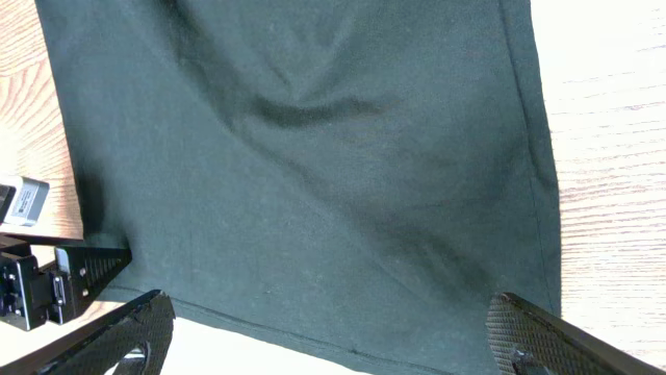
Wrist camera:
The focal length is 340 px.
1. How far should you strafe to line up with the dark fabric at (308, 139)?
left by 17 mm
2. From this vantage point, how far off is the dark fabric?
around 259 mm
